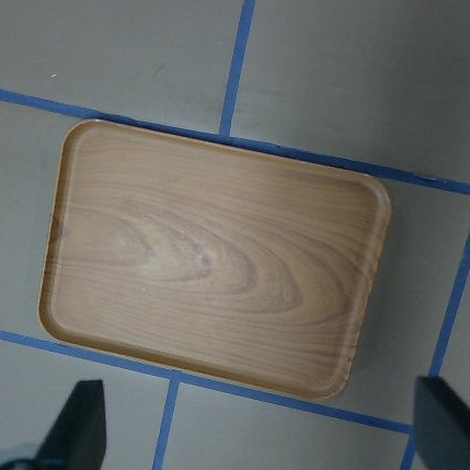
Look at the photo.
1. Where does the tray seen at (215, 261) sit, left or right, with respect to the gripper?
Left
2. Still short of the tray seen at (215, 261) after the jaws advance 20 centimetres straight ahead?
Yes
